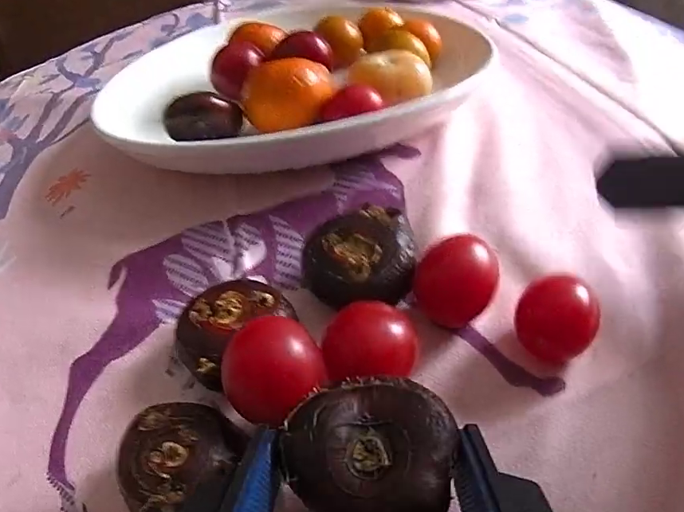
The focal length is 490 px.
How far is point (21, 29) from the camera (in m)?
0.810
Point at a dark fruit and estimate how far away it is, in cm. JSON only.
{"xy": [365, 449], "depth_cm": 10.7}
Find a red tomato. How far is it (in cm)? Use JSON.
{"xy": [273, 363], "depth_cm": 12.7}
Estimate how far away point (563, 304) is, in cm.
14.3
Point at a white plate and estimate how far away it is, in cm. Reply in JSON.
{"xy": [135, 97], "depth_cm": 28.4}
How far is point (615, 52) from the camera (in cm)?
33.9
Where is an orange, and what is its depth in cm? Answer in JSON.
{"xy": [285, 93], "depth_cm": 21.9}
